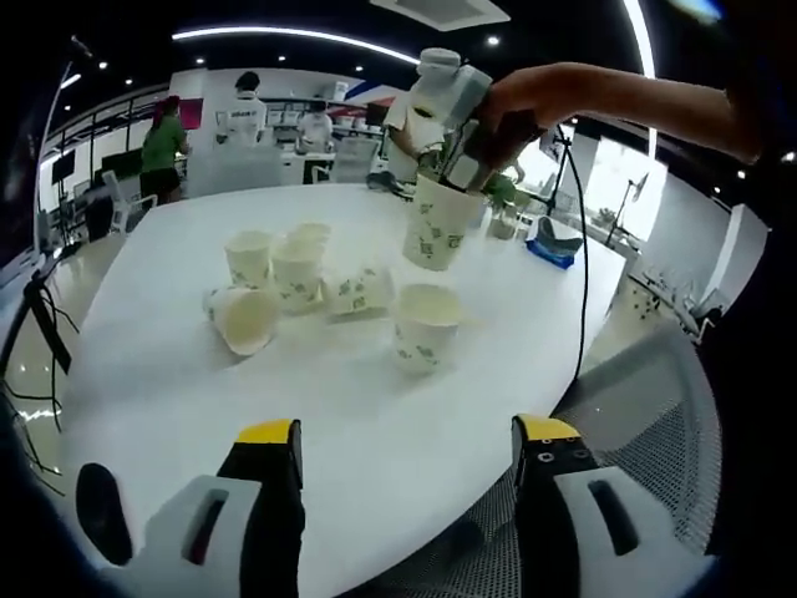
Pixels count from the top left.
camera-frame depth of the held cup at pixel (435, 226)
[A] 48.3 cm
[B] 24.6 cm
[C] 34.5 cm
B

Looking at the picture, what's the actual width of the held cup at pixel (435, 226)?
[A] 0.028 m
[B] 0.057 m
B

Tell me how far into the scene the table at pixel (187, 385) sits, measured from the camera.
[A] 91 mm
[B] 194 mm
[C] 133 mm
B

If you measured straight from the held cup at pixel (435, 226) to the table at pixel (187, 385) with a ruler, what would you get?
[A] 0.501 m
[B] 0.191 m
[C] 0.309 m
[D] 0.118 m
C

